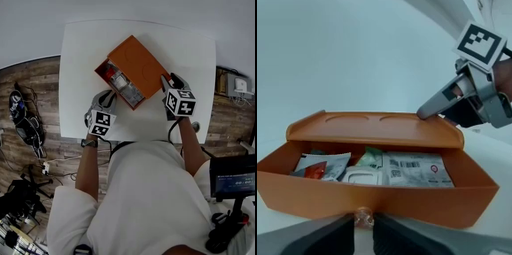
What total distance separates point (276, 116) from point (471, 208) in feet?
1.498

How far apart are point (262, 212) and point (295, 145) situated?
0.112 metres

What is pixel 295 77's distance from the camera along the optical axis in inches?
12.63

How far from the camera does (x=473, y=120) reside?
23.6 cm

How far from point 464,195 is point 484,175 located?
51mm

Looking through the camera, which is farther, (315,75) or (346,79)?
(346,79)

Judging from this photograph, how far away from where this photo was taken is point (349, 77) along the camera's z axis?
0.440 m

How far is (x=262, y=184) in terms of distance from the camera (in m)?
0.102

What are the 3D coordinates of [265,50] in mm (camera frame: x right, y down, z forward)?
(-286, -213, 244)

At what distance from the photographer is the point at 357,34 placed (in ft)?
1.347

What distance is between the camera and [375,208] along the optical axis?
0.351 feet

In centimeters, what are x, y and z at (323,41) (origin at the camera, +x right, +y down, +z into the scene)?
(-17.0, -26.2, 34.5)

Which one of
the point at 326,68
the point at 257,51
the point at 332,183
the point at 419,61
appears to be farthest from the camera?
the point at 419,61

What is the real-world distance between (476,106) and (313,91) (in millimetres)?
407

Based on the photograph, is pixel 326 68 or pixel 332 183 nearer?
pixel 332 183

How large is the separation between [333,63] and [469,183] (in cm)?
44.8

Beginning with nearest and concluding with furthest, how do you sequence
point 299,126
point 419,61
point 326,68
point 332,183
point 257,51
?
point 332,183 → point 299,126 → point 257,51 → point 326,68 → point 419,61

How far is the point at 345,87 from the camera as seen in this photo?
441mm

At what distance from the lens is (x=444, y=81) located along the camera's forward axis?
0.900 metres

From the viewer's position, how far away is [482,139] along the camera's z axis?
473mm

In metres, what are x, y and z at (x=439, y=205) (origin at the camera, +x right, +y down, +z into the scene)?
(0.055, 0.073, 0.112)

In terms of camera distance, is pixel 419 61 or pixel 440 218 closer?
pixel 440 218
